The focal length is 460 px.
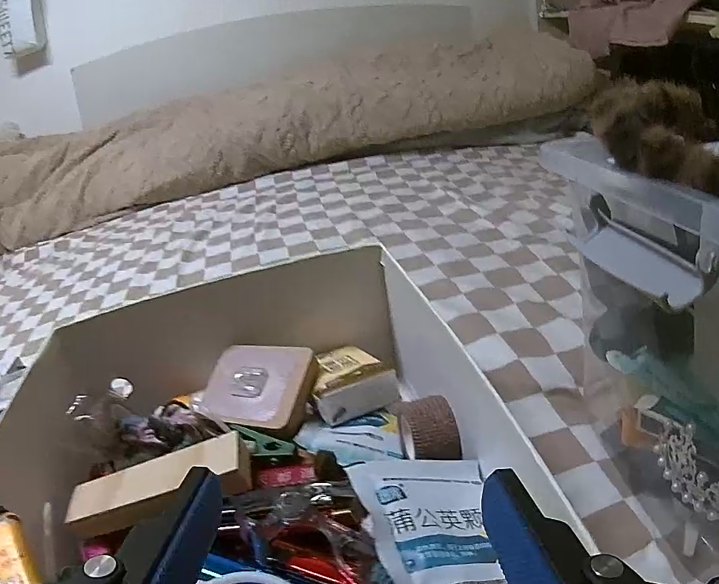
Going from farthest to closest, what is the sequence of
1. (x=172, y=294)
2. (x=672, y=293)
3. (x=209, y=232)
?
(x=209, y=232)
(x=172, y=294)
(x=672, y=293)

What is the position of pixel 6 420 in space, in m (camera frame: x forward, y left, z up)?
(0.203, 0.210, -0.067)

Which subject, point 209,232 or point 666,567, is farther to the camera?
point 209,232

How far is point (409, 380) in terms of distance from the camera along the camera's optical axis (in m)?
0.314

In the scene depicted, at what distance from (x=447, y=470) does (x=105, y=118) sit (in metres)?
1.333

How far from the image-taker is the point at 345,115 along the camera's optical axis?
0.914 meters

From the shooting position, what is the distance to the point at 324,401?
27.5cm

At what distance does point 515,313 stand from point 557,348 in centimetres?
6.3

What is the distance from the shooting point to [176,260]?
646 millimetres

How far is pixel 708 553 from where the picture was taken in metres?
0.177

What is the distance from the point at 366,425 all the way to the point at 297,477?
0.199 ft

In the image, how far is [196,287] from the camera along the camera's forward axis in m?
0.311

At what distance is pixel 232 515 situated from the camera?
20.6 centimetres

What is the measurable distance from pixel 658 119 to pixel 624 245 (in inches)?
3.02

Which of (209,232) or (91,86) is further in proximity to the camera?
(91,86)

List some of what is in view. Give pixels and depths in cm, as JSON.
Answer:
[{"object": "white sachet", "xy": [439, 558], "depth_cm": 13.8}, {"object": "checkered bed sheet", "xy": [424, 218], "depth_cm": 65.2}, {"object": "beige duvet", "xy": [275, 122], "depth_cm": 91.3}, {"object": "box", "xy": [201, 292], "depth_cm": 31.2}]

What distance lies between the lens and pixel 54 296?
0.614 meters

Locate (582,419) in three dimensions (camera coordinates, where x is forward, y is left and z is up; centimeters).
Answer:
(30.3, -16.8, -9.1)
